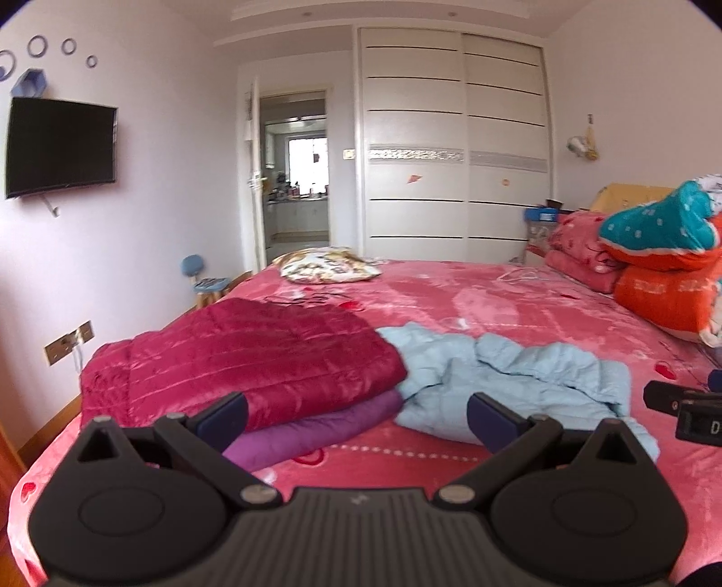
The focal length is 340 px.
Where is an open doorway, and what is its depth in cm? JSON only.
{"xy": [298, 181], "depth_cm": 318.2}
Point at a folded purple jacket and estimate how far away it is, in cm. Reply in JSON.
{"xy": [316, 427], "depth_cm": 44.0}
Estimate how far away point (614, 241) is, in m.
0.934
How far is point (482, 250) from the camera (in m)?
2.524
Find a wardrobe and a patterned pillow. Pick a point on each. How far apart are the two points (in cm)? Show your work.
Wardrobe: pixel (451, 149), depth: about 228.0 cm
Patterned pillow: pixel (330, 267), depth: about 121.8 cm
Offset in the image plane: about 135.5 cm
Depth offset = 228.0 - 121.8 = 106.2 cm
Straight-line distance = sqrt(offset in the image plane^2 + depth offset^2) = sqrt(135.5^2 + 106.2^2) = 172.2 cm
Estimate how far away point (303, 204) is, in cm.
318.5
